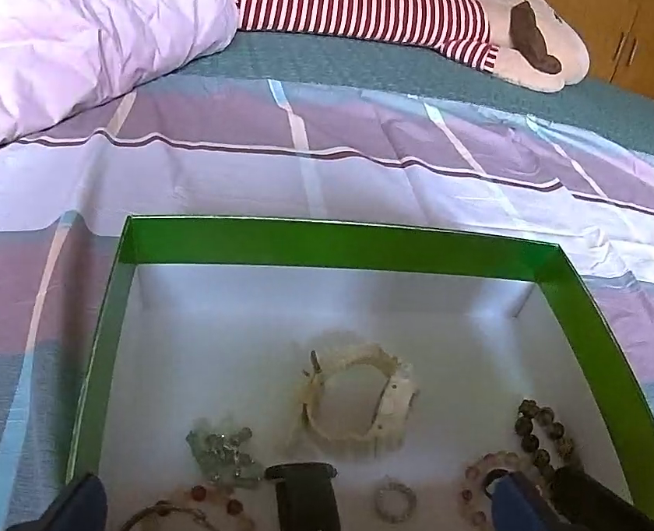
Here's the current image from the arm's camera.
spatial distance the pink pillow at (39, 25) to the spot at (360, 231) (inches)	17
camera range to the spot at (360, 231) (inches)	11
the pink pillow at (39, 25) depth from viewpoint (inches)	16
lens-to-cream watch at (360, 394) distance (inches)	10
